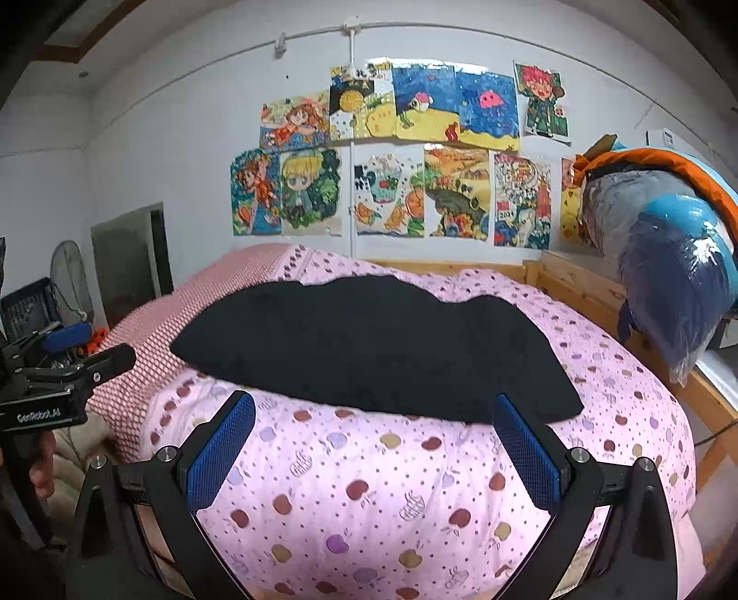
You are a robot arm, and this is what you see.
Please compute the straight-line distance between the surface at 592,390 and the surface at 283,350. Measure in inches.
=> 15.9
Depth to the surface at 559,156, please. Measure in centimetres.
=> 83.4
